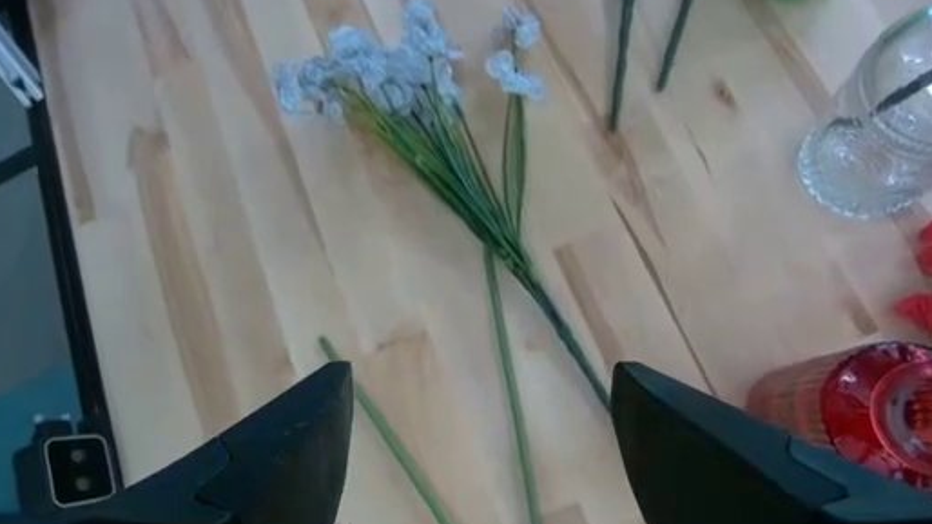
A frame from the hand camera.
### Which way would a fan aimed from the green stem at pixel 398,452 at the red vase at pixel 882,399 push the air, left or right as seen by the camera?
right

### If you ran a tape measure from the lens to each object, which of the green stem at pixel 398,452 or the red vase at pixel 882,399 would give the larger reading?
the green stem

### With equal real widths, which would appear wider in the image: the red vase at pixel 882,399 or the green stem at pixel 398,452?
the red vase

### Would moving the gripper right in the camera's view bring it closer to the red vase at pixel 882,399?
yes

